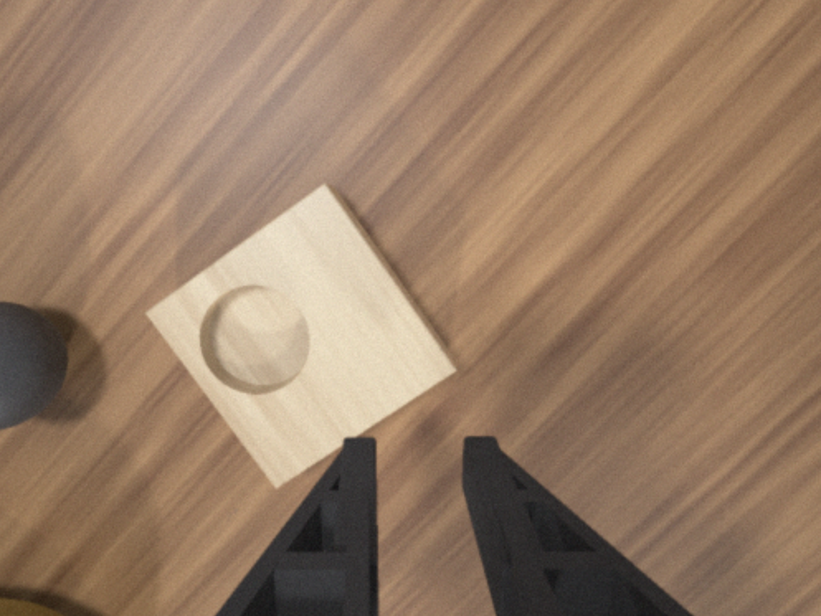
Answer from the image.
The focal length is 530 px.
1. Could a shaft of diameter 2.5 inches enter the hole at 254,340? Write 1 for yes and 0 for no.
0
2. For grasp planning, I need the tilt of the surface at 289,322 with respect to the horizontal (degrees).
~0 deg.
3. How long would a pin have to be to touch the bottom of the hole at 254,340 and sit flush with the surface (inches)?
~0.3 inches.
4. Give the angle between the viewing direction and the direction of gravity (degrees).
~11 deg.
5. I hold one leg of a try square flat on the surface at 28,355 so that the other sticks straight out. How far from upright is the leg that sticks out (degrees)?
~66 deg.
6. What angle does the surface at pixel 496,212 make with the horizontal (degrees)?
~0 deg.
